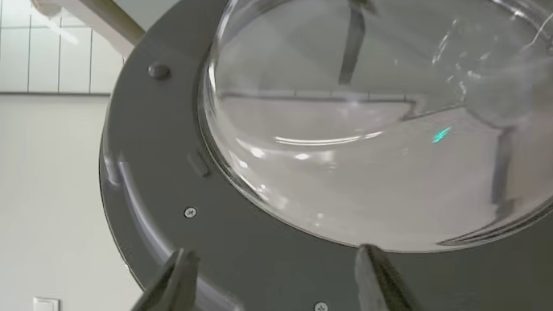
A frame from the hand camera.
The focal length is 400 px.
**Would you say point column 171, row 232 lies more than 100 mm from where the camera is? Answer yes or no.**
Yes

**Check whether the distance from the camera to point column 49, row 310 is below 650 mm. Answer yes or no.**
No

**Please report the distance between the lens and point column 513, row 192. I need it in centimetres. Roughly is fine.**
24 cm

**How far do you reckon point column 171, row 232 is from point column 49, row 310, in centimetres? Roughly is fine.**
132 cm

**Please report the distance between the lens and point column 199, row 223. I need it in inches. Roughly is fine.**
10 in

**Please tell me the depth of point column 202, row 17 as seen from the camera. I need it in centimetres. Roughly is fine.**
37 cm

